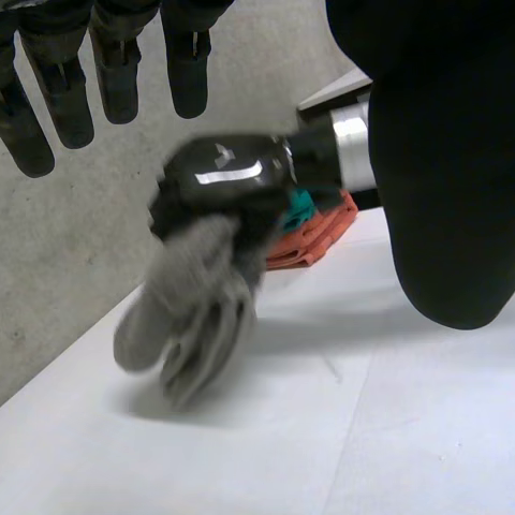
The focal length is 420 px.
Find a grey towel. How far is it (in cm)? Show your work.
Location: (193, 310)
Opposite edges: (147, 276), (244, 337)
Size in the image = sqrt((244 - 147)^2 + (337 - 276)^2) = 115 px
True size ≈ 10.1 cm
Depth = focal length * true size / size in the image = 420 * 10.1 / 115 = 36.9 cm
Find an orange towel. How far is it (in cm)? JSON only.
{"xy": [306, 246], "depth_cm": 61.7}
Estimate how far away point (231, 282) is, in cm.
34.4
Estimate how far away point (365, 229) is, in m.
0.677
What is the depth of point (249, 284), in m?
0.365
